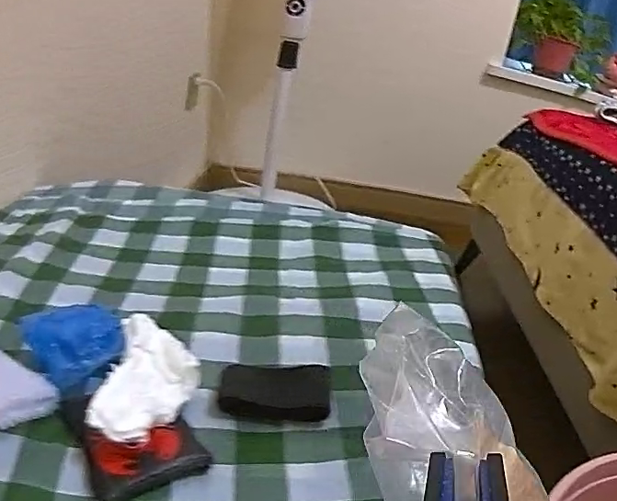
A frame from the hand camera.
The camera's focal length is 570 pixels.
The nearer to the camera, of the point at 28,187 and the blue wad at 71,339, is the blue wad at 71,339.
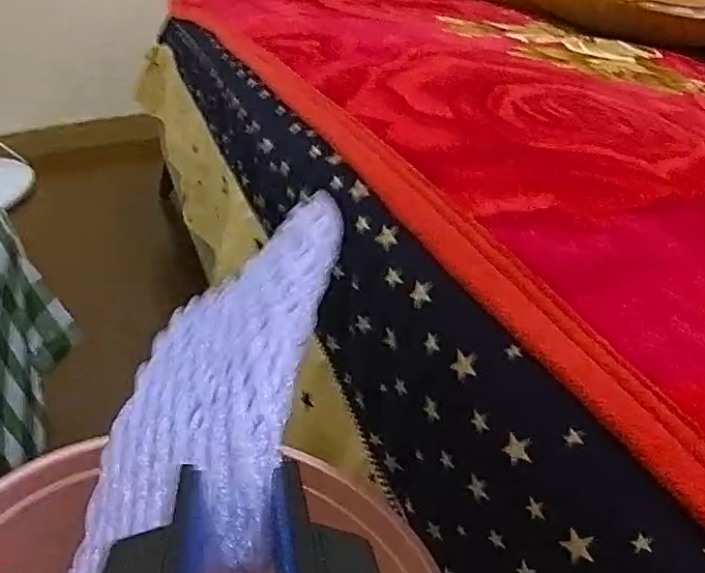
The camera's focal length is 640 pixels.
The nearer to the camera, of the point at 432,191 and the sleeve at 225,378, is the sleeve at 225,378.
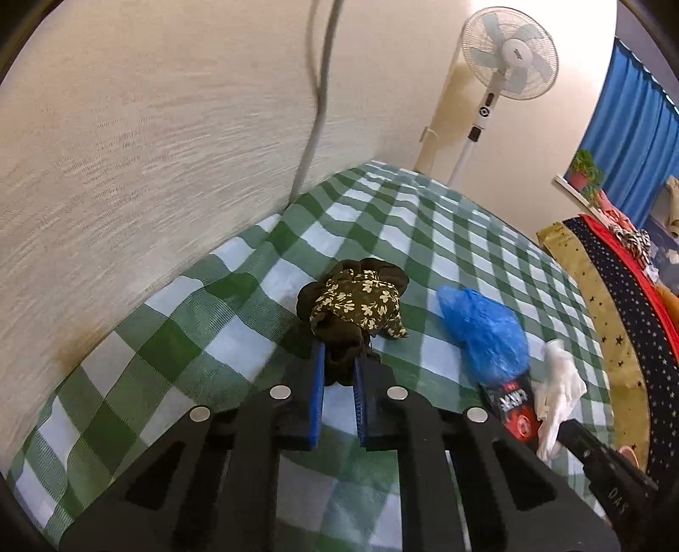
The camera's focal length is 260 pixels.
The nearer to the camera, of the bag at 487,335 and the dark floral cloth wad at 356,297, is the dark floral cloth wad.
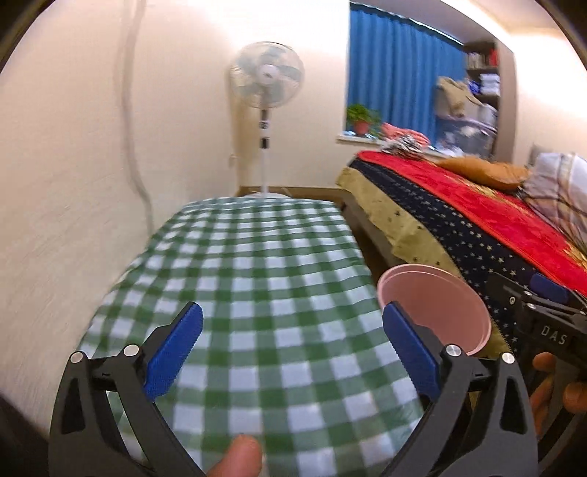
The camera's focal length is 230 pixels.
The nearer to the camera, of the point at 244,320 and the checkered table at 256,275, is the point at 244,320.
